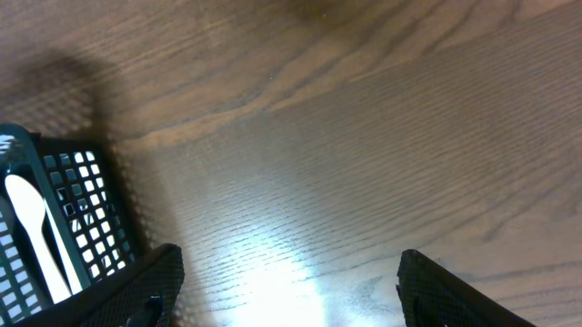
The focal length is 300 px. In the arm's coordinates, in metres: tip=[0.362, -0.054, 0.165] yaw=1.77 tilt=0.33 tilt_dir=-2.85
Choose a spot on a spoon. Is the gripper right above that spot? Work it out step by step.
Spoon: pixel (27, 201)
Spot straight below the gripper: (295, 181)
Error right in the image ≈ -0.246 m
Error up in the image ≈ -0.019 m
Image right, in the arm's axes = (cos(yaw), sin(yaw)) = (cos(1.77), sin(1.77)) = (-0.198, 0.980)
Image up, in the arm's axes = (-sin(yaw), cos(yaw)) = (-0.980, -0.198)
Move = error right * image right + error up * image up = -0.246 * (-0.198, 0.980) + (-0.019) * (-0.980, -0.198) = (0.067, -0.237) m
New position = tip + move = (0.362, -0.054) + (0.067, -0.237) = (0.429, -0.291) m
Length of the move = sqrt(0.067^2 + (-0.237)^2) = 0.246 m
Lined up (within 0.02 m)? 0.246 >= 0.02, so no
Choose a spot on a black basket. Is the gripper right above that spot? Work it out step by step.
Black basket: pixel (61, 164)
Spot straight below the gripper: (295, 181)
Error right in the image ≈ -0.169 m
Error up in the image ≈ 0.021 m
Image right, in the arm's axes = (cos(yaw), sin(yaw)) = (cos(1.77), sin(1.77)) = (-0.198, 0.980)
Image up, in the arm's axes = (-sin(yaw), cos(yaw)) = (-0.980, -0.198)
Move = error right * image right + error up * image up = -0.169 * (-0.198, 0.980) + 0.021 * (-0.980, -0.198) = (0.013, -0.170) m
New position = tip + move = (0.362, -0.054) + (0.013, -0.170) = (0.375, -0.224) m
Length of the move = sqrt(0.013^2 + (-0.170)^2) = 0.170 m
Lined up (within 0.02 m)? 0.170 >= 0.02, so no
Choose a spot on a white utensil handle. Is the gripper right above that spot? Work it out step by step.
White utensil handle: pixel (55, 282)
Spot straight below the gripper: (295, 181)
Error right in the image ≈ -0.228 m
Error up in the image ≈ -0.098 m
Image right, in the arm's axes = (cos(yaw), sin(yaw)) = (cos(1.77), sin(1.77)) = (-0.198, 0.980)
Image up, in the arm's axes = (-sin(yaw), cos(yaw)) = (-0.980, -0.198)
Move = error right * image right + error up * image up = -0.228 * (-0.198, 0.980) + (-0.098) * (-0.980, -0.198) = (0.141, -0.204) m
New position = tip + move = (0.362, -0.054) + (0.141, -0.204) = (0.503, -0.258) m
Length of the move = sqrt(0.141^2 + (-0.204)^2) = 0.248 m
Lined up (within 0.02 m)? 0.248 >= 0.02, so no
